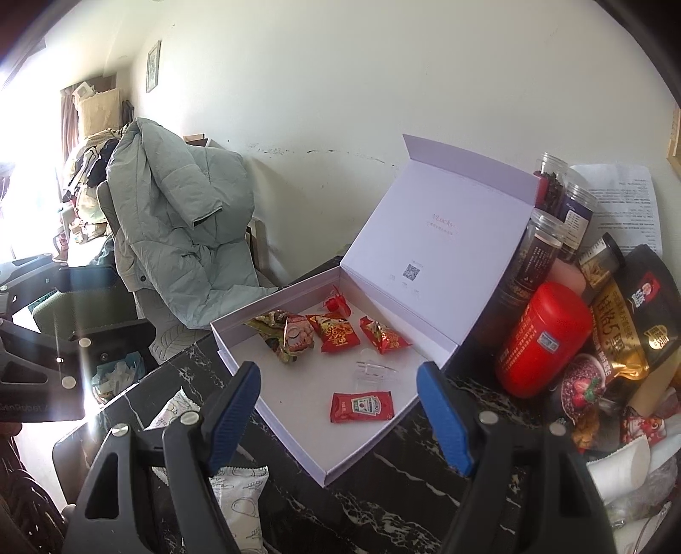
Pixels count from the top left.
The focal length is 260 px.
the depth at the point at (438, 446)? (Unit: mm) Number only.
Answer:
252
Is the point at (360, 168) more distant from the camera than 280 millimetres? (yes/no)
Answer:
yes
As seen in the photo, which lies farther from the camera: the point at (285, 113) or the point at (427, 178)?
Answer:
point at (285, 113)
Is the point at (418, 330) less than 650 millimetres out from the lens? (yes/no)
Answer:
yes
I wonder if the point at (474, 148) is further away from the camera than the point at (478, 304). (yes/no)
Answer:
yes
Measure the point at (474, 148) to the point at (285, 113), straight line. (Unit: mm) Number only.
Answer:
523
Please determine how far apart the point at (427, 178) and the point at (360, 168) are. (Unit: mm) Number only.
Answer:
237
